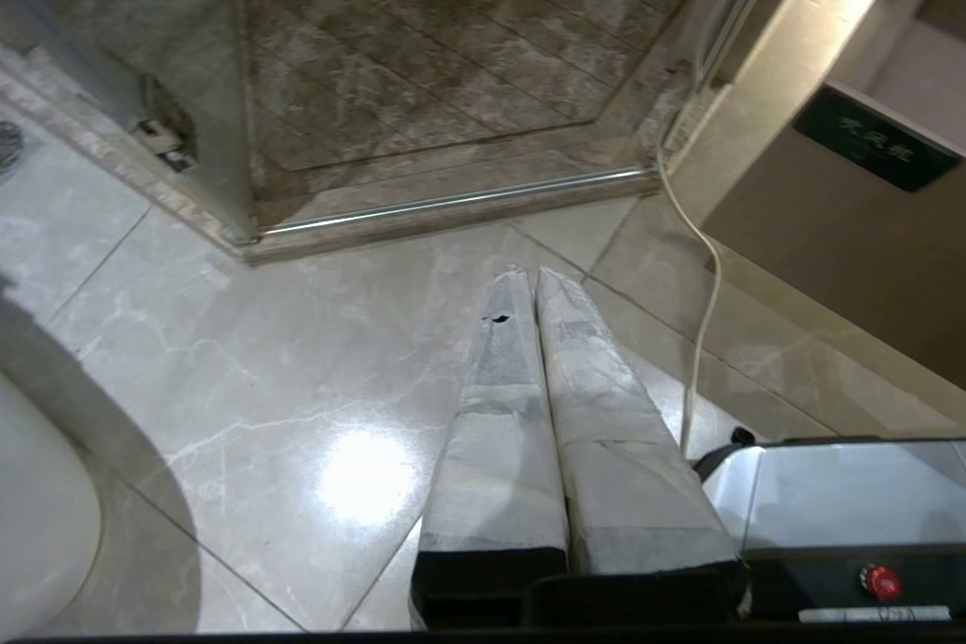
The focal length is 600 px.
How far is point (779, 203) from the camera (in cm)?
53.6
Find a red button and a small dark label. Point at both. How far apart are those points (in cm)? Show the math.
Red button: pixel (881, 582), depth: about 52.9 cm
Small dark label: pixel (839, 124), depth: about 42.1 cm
Offset in the image plane: about 38.2 cm
Depth offset = 52.9 - 42.1 = 10.8 cm
Distance = sqrt(offset in the image plane^2 + depth offset^2) = sqrt(38.2^2 + 10.8^2) = 39.7 cm
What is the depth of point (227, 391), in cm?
82.9
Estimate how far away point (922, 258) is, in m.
0.485
